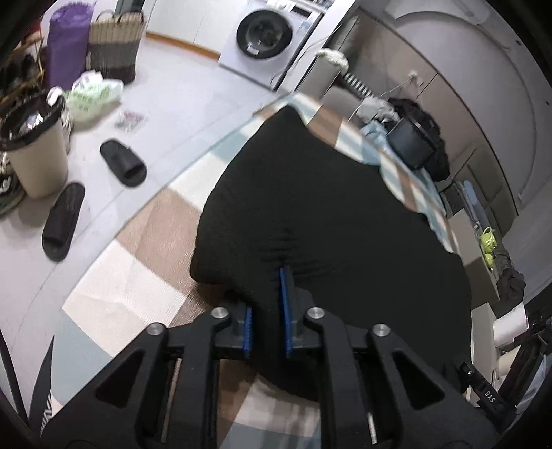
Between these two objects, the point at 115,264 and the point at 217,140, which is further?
the point at 217,140

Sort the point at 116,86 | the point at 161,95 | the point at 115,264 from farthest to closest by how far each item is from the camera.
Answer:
the point at 161,95 → the point at 116,86 → the point at 115,264

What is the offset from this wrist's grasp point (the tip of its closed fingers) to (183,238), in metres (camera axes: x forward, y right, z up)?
(0.039, -0.072, 0.018)

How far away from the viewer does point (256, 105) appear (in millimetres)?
1540

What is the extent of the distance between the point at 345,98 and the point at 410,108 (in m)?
0.724

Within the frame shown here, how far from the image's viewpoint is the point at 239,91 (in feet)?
5.141

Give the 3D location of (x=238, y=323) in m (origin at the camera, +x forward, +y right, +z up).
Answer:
(0.079, -0.012, -0.043)

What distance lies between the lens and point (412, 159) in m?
1.026

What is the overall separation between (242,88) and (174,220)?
1869 mm

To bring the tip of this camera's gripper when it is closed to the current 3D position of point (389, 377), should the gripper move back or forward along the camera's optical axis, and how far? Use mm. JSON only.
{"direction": "back", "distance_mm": 86}

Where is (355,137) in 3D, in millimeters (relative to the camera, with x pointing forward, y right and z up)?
(545, 247, 230)

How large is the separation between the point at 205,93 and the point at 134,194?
1.040 metres

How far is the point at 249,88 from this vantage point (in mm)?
1674

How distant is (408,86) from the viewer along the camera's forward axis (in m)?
1.858

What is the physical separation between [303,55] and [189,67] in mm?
1066

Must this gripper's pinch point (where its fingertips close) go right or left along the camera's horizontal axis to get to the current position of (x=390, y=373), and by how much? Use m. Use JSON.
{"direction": "right", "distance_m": 0.038}

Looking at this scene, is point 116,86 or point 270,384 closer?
point 270,384

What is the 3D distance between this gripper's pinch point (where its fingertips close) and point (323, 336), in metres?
0.067

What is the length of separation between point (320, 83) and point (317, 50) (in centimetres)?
46.0

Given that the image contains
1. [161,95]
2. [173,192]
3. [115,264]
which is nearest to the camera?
[115,264]

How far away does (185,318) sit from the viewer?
134 mm

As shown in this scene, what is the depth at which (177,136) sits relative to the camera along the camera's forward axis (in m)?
0.981

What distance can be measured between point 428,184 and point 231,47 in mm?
2156

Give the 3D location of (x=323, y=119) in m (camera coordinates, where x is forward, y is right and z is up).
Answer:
(0.503, 0.142, 0.257)

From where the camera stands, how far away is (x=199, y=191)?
0.204 m

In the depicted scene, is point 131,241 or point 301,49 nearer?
point 131,241

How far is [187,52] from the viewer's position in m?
1.767
